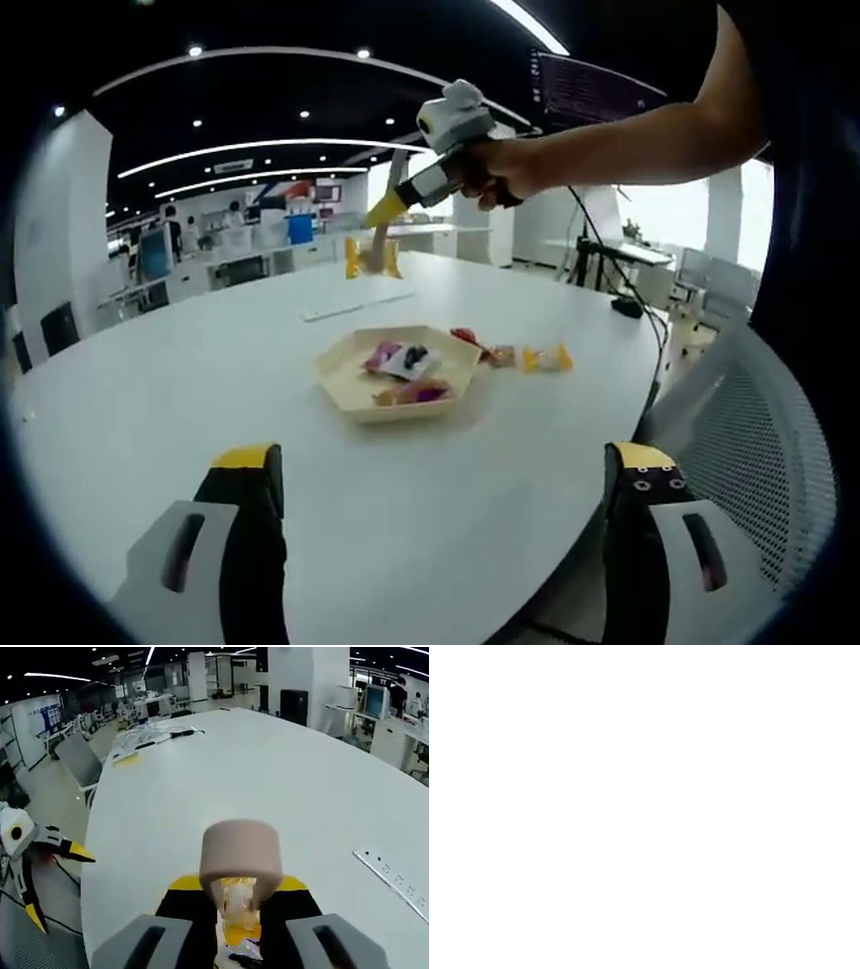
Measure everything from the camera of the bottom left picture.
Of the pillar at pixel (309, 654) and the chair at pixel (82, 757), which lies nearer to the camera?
chair
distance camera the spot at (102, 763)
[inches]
58.4
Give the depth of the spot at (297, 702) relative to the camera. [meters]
2.138
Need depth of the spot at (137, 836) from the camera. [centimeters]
44.8
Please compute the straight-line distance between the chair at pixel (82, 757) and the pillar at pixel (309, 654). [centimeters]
294.8
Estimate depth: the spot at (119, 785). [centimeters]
66.9
